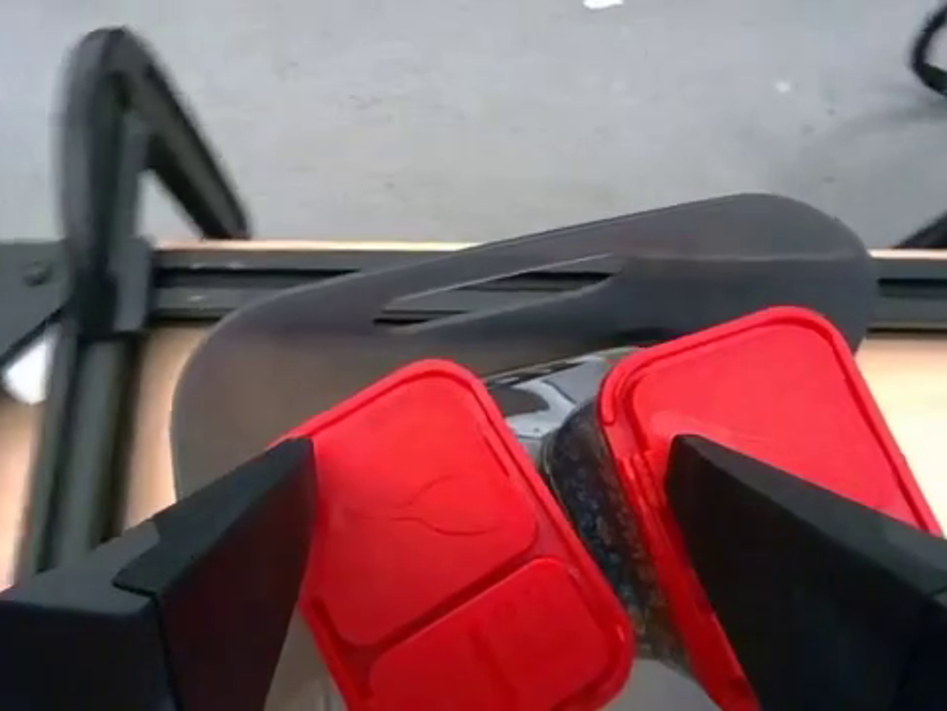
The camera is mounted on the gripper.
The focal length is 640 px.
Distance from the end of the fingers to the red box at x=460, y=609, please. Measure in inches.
0.9 in
